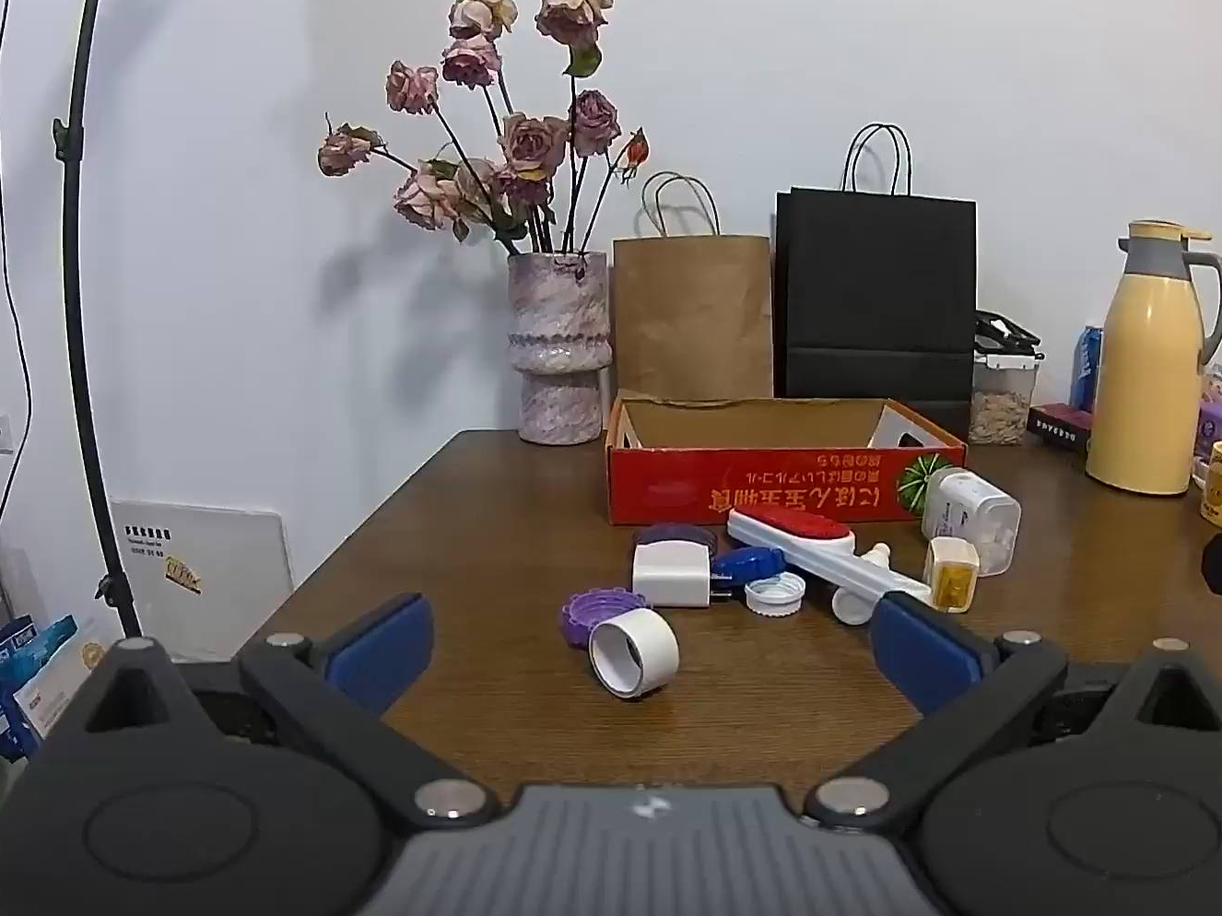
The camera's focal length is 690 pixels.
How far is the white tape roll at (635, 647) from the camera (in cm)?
35.8
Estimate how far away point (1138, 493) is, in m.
0.639
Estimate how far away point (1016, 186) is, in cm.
87.3
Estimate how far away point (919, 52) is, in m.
0.829
